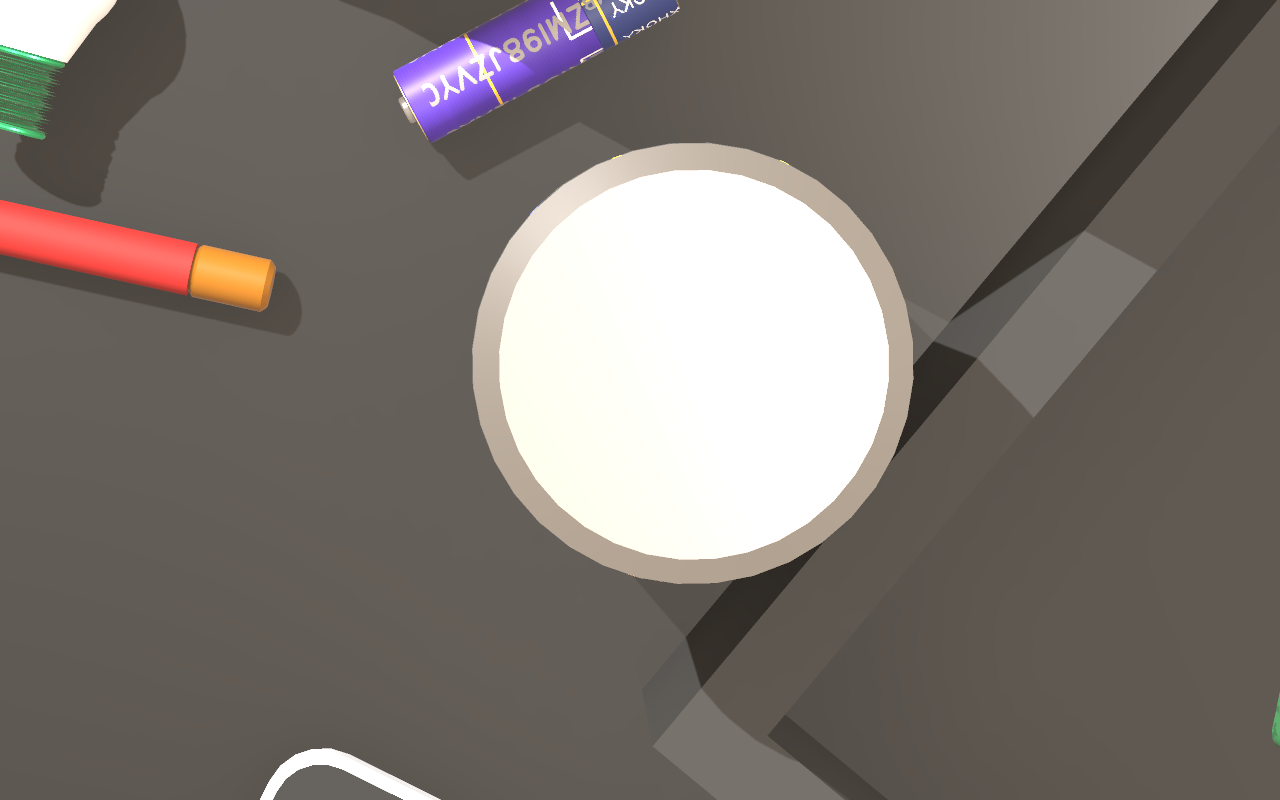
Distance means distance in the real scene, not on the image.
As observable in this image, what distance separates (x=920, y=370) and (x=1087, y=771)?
8.0 centimetres

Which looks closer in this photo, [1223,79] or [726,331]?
[726,331]

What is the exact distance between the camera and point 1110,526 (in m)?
0.73

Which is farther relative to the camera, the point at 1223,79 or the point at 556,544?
the point at 556,544

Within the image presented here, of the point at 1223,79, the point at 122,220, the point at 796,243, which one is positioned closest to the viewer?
the point at 796,243

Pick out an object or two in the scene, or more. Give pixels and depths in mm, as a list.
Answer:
- can [692, 363]: 607 mm

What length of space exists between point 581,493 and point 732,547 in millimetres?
24

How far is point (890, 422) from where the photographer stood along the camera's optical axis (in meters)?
0.61

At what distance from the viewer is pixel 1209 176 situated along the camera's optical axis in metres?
0.65

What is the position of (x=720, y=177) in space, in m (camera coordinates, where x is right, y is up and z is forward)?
(0.012, 0.033, 0.605)

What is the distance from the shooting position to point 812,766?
2.198 ft

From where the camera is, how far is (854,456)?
608 millimetres

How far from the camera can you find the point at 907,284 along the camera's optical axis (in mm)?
729

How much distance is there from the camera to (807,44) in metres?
0.73

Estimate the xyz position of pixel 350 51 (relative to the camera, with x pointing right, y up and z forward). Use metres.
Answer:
(-0.051, 0.062, 0.725)

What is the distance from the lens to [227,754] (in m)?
0.73

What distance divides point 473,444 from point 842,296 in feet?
0.45
